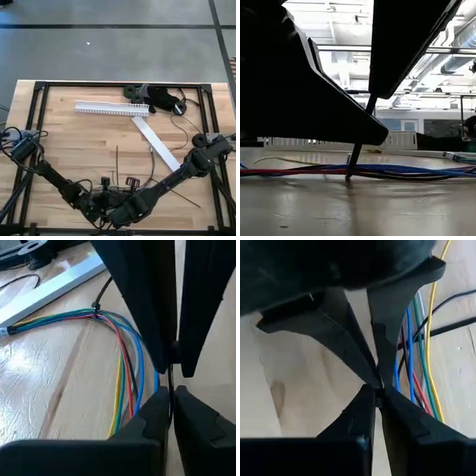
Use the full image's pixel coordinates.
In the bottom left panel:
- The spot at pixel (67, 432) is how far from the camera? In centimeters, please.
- 15.9 cm, roughly.
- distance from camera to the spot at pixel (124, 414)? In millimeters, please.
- Looks like 149 mm.
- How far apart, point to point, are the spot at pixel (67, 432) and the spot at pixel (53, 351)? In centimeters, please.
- Looks like 10.3 cm.
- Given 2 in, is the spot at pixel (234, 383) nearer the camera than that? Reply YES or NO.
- NO.
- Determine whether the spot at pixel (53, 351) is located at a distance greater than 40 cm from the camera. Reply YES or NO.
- NO.
